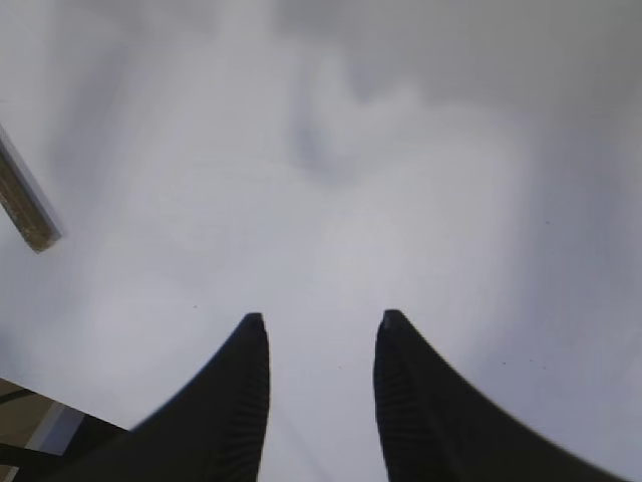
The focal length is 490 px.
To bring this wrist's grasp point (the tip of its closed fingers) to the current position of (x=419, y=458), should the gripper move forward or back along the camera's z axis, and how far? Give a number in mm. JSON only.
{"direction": "back", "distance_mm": 44}

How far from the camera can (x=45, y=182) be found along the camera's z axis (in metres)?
0.29

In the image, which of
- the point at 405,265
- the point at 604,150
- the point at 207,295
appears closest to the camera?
the point at 604,150

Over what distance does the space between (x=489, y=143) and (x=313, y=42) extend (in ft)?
0.33

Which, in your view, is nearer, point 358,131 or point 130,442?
point 130,442

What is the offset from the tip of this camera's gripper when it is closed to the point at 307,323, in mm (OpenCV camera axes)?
(-8, 35, 168)

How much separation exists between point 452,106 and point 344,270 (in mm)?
104

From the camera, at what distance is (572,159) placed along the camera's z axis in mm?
240

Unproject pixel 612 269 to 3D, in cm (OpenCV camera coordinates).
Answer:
(14.6, 2.4, 25.0)

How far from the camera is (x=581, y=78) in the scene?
23.0 cm

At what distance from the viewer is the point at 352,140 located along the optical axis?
25.6 centimetres

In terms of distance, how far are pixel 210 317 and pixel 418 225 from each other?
138mm

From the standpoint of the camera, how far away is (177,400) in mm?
81

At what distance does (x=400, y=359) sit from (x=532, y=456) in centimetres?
3.1

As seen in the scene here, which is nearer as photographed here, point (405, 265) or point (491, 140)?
point (491, 140)

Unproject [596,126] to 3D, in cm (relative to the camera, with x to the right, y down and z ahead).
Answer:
(12.9, -4.5, 23.4)

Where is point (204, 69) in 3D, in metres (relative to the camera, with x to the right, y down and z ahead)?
(-0.063, -0.080, 0.260)

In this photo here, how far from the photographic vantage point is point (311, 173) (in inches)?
10.43

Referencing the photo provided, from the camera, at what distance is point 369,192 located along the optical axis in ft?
0.86

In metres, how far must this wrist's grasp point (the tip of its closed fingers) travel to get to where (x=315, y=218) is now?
0.15

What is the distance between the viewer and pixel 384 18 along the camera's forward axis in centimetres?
23.8

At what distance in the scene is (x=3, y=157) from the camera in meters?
0.29

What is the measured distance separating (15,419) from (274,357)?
68.4 cm

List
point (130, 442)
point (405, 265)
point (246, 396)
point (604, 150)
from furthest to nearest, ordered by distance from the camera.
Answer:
point (405, 265) > point (604, 150) > point (246, 396) > point (130, 442)

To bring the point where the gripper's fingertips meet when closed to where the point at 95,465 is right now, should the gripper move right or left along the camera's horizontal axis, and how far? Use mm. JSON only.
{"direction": "left", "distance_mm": 28}

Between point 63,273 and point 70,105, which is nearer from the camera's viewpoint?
point 70,105

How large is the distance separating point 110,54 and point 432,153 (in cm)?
17.9
